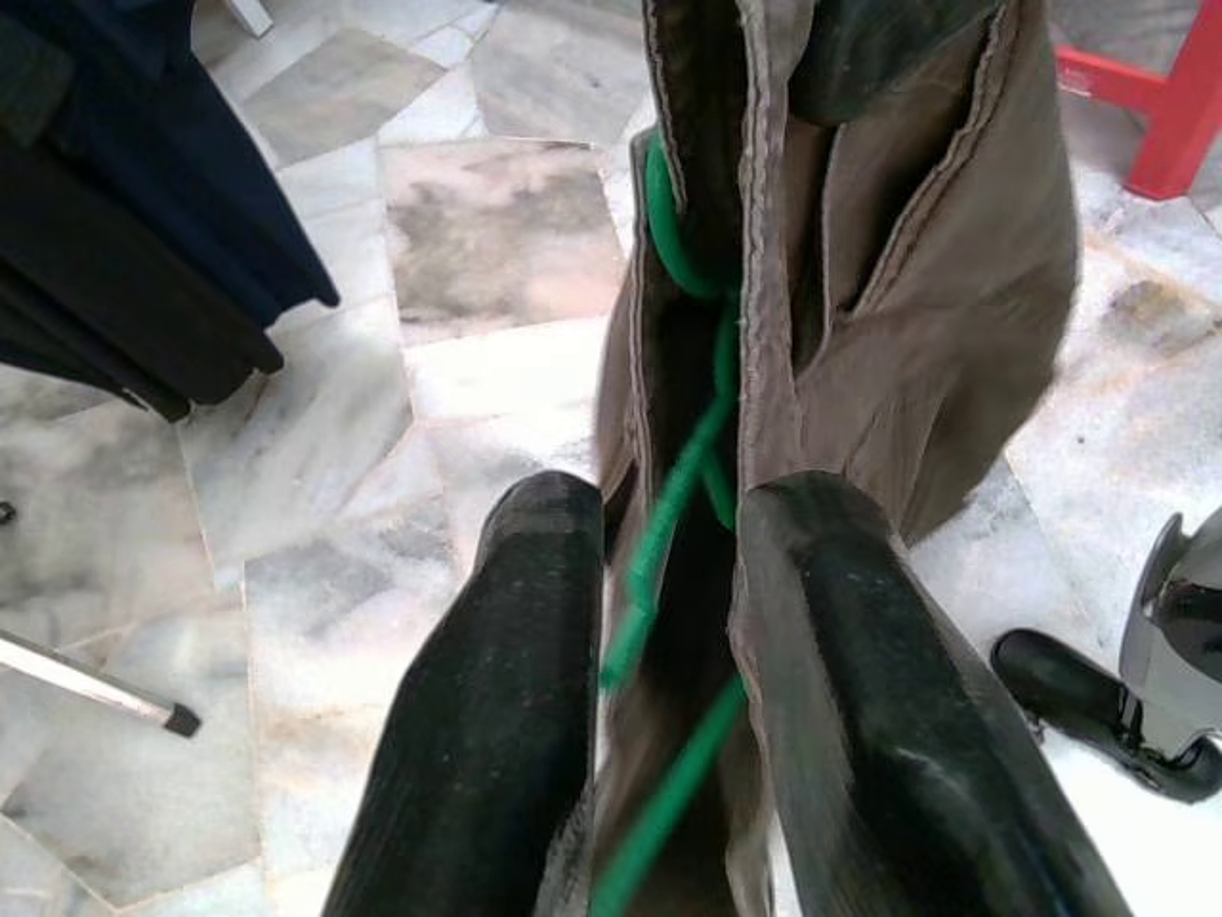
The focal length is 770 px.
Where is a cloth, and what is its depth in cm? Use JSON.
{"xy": [146, 125], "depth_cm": 62.6}
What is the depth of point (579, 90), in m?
1.102
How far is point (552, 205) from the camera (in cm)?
102.6
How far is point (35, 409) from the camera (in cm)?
104.3
